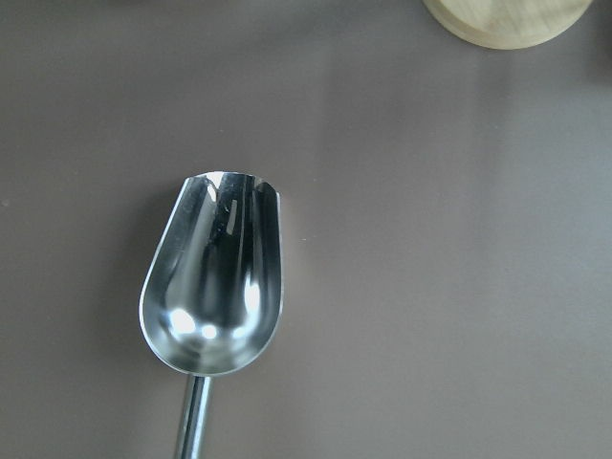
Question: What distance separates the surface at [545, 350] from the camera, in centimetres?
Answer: I'd estimate 36.9 cm.

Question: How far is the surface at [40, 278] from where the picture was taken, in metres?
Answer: Maybe 0.361 m.

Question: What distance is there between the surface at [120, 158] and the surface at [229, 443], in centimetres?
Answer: About 25.1 cm, straight-line.

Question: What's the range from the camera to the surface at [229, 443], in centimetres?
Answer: 36.7 cm, roughly.

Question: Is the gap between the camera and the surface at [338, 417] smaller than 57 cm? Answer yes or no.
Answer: Yes.

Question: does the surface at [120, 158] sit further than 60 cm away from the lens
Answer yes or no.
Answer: No.

